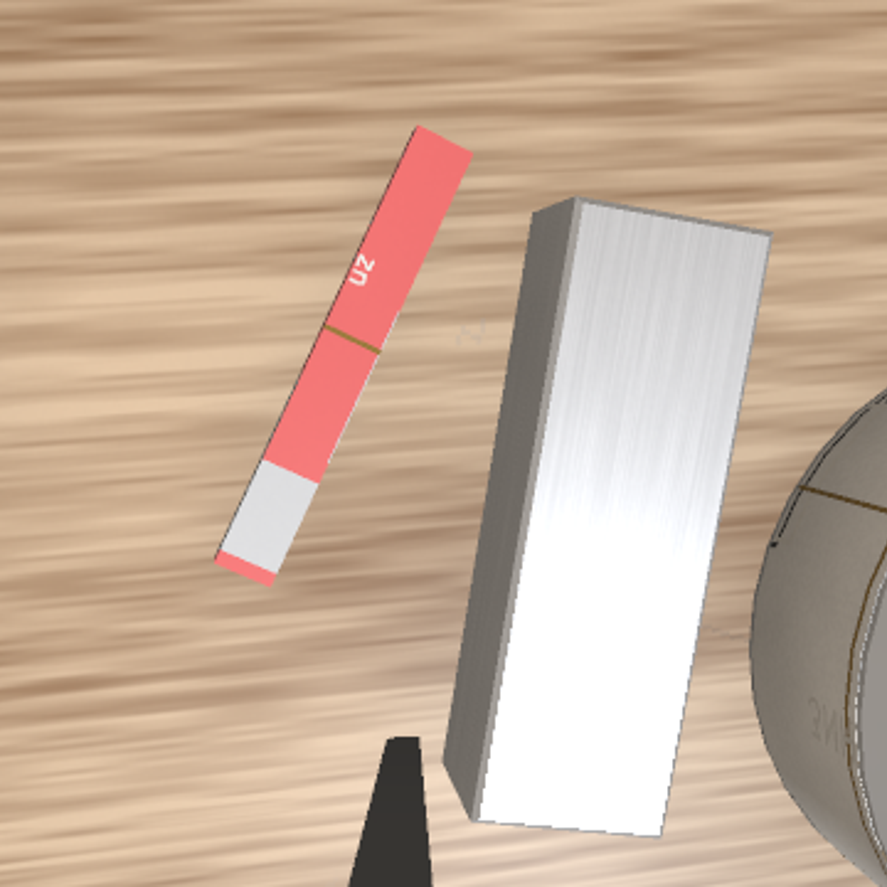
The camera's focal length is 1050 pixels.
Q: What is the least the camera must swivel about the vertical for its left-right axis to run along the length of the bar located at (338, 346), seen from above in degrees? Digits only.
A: 64
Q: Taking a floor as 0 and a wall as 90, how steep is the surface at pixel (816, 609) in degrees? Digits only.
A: 90
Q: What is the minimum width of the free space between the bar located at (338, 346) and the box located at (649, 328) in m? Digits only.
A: 0.01
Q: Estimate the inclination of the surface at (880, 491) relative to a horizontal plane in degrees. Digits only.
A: 90
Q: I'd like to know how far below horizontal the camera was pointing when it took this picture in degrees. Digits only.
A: 77
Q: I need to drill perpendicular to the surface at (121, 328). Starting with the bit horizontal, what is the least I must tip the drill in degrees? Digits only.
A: 90
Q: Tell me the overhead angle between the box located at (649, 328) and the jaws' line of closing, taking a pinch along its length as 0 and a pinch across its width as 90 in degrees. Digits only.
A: 79
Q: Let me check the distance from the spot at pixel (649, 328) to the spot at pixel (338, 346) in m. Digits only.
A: 0.04
